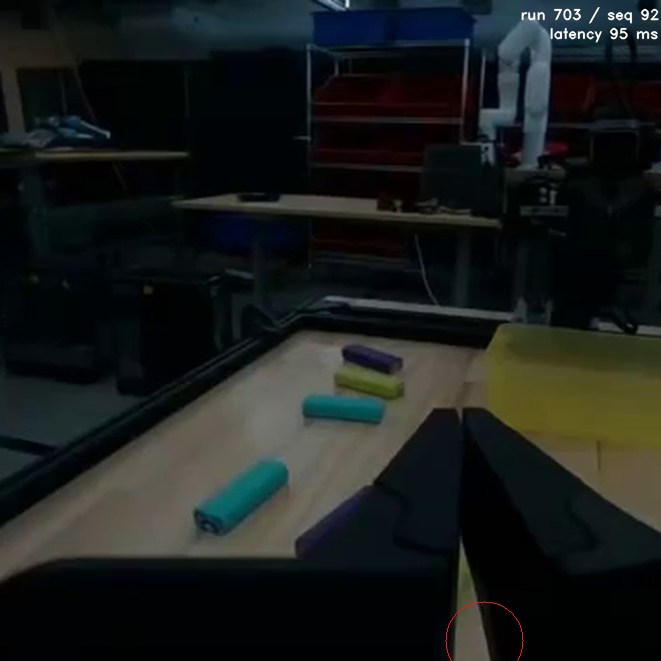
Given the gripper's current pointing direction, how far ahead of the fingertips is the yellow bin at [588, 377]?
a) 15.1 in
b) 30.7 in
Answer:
a
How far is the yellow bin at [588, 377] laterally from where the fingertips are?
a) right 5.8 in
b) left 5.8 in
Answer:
a
